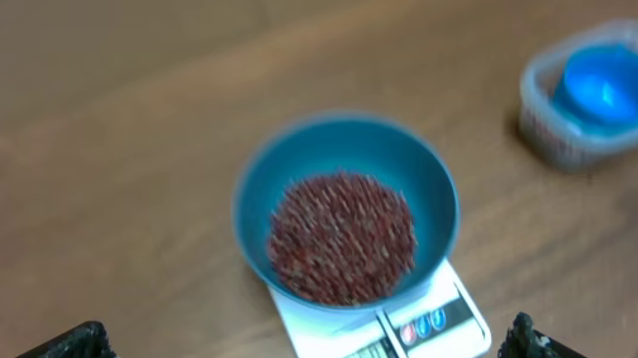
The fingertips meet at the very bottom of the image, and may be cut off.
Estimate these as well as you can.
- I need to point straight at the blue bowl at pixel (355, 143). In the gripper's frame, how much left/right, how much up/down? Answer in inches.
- 1.4 in to the right and 1.7 in down.
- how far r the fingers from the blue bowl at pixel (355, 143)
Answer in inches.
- 11.3 in.
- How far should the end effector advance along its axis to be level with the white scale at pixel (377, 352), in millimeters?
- 175 mm.
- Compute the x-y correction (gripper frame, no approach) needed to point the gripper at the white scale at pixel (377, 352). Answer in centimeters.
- 5.2 cm to the right and 18.5 cm down.
